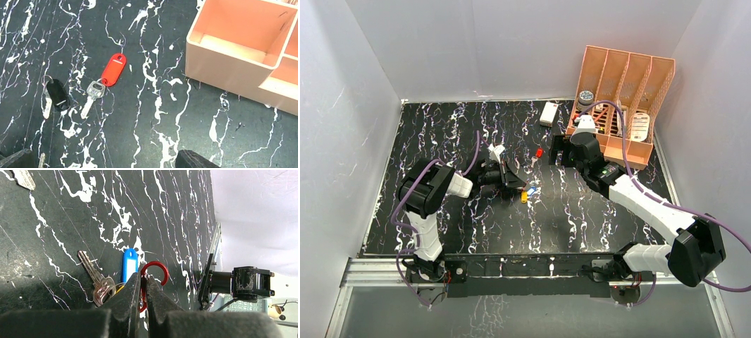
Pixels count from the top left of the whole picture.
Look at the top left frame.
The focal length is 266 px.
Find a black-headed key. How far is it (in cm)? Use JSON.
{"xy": [56, 95], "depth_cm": 36.2}
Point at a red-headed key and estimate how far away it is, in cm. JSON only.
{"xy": [114, 69], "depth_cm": 35.3}
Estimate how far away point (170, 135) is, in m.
0.323
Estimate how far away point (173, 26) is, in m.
0.350
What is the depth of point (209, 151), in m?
0.310
